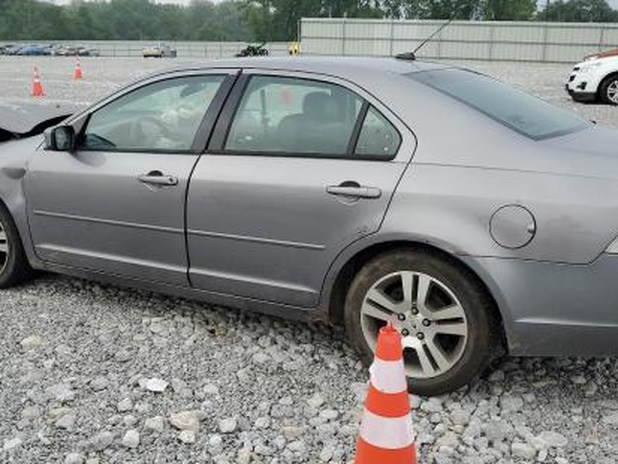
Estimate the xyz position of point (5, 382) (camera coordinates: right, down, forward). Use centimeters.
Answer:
(-150, 74, 369)

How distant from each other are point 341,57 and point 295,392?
1.75m

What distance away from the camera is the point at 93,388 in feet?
12.0

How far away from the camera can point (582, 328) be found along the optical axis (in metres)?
3.20

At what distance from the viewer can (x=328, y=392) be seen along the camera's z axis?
365cm

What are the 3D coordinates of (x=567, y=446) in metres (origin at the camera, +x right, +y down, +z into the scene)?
(1.08, 0.90, 3.19)

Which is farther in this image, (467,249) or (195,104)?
(195,104)

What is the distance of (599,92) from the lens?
16308 mm

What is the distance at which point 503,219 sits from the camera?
10.6ft

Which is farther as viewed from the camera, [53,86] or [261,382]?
[53,86]

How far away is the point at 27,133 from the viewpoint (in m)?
4.90

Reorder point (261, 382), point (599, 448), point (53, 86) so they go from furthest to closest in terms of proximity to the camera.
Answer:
point (53, 86) → point (261, 382) → point (599, 448)

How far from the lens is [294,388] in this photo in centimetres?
369

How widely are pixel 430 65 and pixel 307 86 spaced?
72 cm

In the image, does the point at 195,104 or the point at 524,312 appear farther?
the point at 195,104

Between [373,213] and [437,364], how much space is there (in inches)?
29.6

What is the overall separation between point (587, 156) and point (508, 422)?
3.96ft

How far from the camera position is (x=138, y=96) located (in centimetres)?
434

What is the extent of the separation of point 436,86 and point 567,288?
46.3 inches

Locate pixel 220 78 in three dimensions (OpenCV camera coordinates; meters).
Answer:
(-0.48, -0.83, 4.13)

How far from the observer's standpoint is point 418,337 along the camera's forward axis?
138 inches

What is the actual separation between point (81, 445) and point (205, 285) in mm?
1169

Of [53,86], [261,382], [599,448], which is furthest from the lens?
[53,86]
